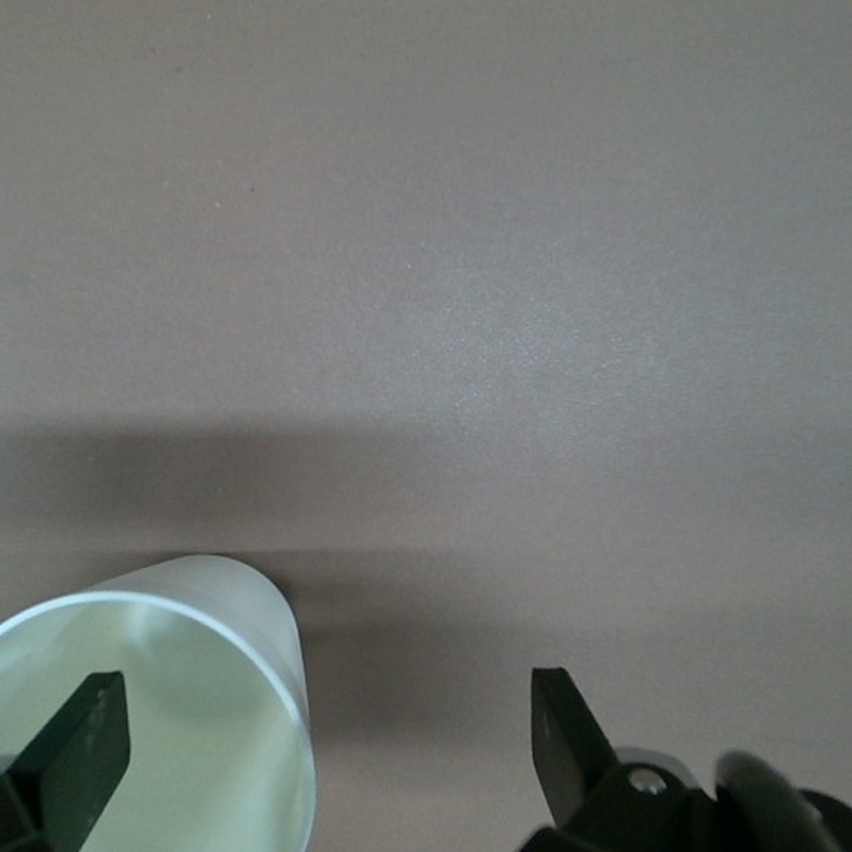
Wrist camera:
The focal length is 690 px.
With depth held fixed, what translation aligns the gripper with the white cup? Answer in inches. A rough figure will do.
1 inch to the left / 2 inches down

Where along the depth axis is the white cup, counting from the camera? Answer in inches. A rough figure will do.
Approximately 8 inches

